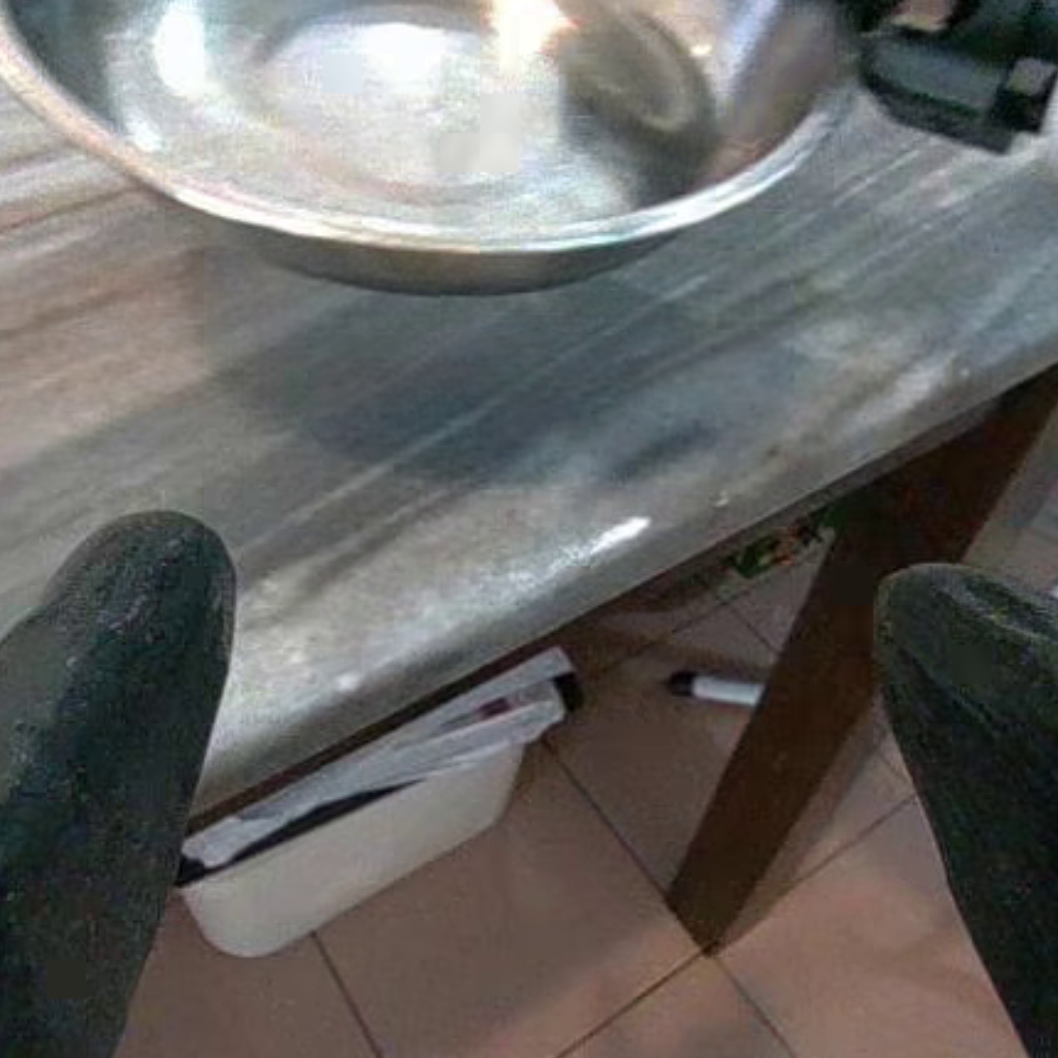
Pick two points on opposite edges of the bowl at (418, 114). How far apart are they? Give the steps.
Physical size ≈ 13.3 cm
Opposite edges: (43, 114), (840, 114)
Size in pixels = 840 − 43 = 797 px
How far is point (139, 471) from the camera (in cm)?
19.6
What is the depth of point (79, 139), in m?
0.149
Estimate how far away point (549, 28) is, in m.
0.238
